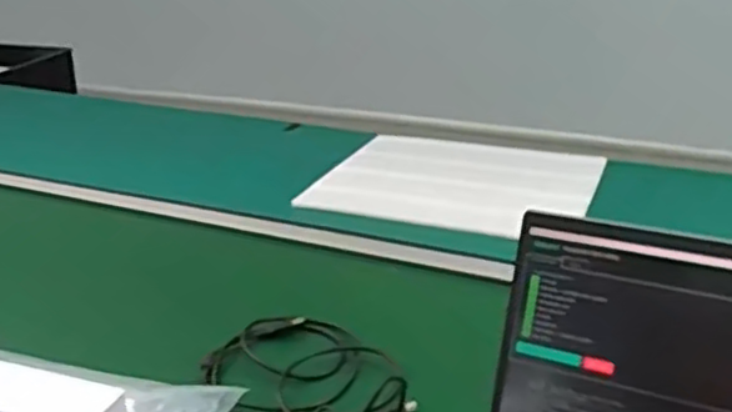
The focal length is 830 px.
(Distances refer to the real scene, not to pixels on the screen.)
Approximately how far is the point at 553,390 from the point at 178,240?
709mm

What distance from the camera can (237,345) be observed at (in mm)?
847

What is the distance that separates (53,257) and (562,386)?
31.29 inches

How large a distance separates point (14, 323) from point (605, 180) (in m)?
0.855

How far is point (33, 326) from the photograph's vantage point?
3.719ft

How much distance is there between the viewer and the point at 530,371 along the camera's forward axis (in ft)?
1.972

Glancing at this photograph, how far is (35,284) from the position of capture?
1140mm

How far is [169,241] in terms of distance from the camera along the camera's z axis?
1175 mm

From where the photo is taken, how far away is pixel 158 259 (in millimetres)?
1163

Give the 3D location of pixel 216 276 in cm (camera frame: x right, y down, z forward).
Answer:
(-20.6, 9.6, 114.3)

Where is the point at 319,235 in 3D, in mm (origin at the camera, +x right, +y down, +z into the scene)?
(-64, 39, 1113)

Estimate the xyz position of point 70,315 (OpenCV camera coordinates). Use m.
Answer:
(-0.409, 0.151, 1.147)

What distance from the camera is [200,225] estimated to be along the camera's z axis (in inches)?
46.41

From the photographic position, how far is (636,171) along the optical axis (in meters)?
1.256

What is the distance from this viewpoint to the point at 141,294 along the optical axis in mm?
1157
